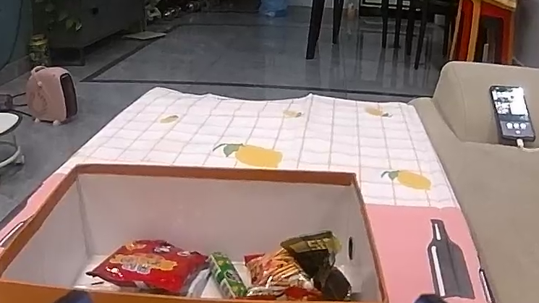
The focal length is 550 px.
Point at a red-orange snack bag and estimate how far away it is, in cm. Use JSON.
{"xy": [281, 273], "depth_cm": 49.4}
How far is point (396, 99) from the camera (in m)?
2.700
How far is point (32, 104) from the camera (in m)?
2.198
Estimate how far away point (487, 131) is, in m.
0.999
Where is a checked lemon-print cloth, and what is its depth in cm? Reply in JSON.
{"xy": [262, 132], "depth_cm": 97.3}
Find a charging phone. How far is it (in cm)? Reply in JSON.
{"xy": [514, 114], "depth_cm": 99.3}
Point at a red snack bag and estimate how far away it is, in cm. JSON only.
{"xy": [147, 266], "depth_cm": 49.8}
